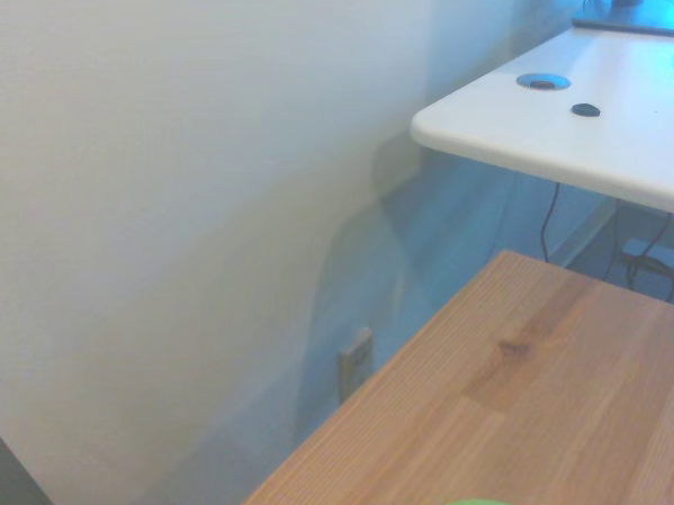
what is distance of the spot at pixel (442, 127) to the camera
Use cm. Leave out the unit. 80.8
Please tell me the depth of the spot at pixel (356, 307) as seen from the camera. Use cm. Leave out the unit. 106.0
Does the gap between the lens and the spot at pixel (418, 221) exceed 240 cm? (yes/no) no
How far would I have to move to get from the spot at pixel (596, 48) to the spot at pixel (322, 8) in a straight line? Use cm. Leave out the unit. 51.3
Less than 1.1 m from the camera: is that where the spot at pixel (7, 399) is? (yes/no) yes
